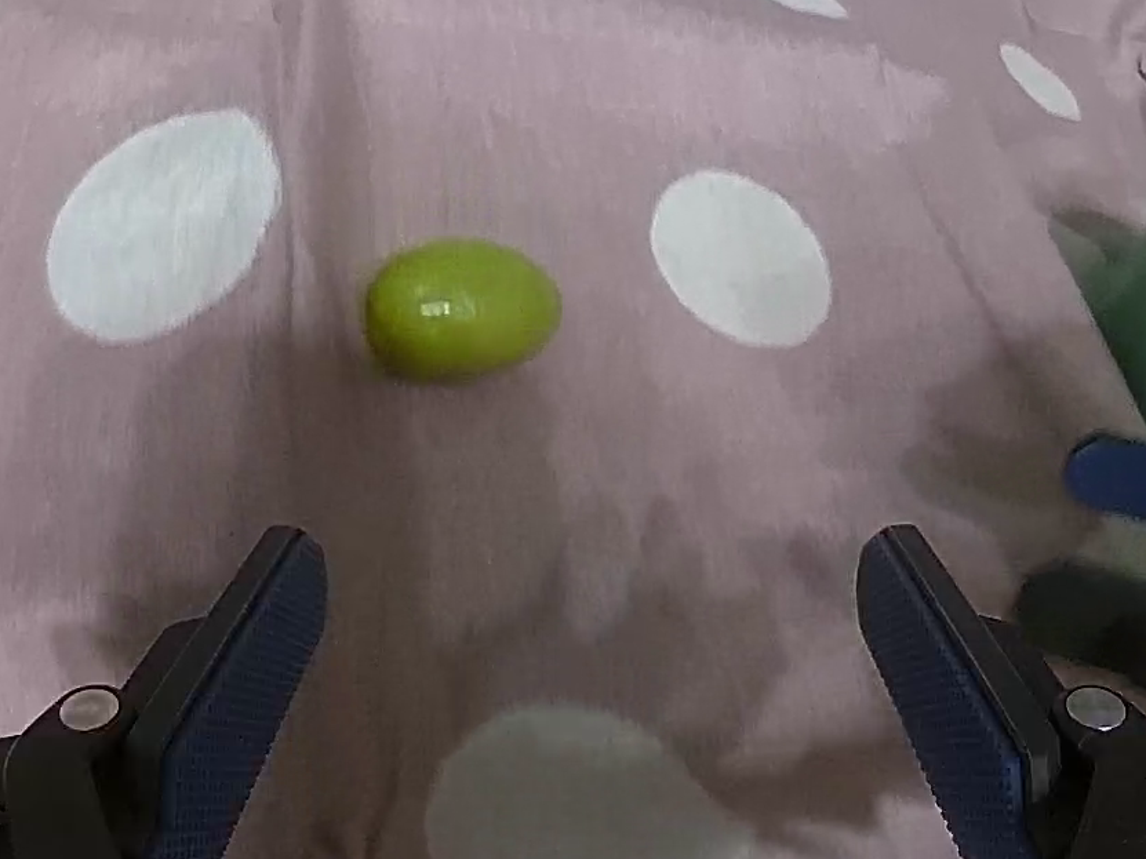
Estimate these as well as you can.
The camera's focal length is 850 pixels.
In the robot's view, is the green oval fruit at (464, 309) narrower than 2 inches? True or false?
true
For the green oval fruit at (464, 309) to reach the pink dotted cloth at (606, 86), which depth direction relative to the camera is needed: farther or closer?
farther
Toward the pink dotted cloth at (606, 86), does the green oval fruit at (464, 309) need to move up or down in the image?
up
